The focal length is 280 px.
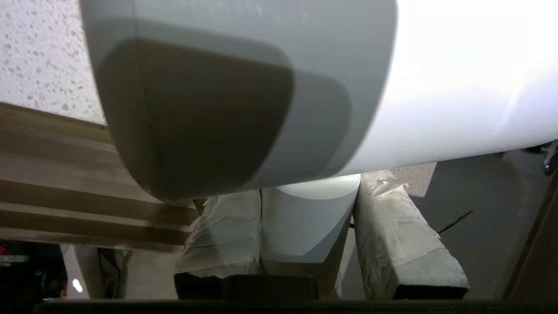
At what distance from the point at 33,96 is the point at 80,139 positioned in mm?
45

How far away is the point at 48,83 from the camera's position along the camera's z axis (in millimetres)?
218

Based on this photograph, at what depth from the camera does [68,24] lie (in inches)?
8.45

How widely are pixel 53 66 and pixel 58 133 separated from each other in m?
0.052

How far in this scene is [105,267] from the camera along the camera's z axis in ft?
2.855

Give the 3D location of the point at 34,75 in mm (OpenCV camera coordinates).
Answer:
(-188, -63, 214)

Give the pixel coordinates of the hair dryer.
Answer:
[244,100]

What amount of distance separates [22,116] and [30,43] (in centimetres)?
5.6

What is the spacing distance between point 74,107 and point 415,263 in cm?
26.4

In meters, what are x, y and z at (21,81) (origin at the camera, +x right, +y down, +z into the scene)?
(-0.197, -0.058, 0.212)

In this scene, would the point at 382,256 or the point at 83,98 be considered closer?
the point at 382,256

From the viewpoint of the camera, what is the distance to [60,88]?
221 millimetres

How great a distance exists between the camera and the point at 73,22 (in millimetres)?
215

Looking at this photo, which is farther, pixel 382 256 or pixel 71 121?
pixel 71 121

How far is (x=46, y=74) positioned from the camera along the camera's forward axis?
0.216 metres

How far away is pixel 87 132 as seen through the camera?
23.5 cm

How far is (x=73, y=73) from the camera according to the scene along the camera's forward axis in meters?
0.222
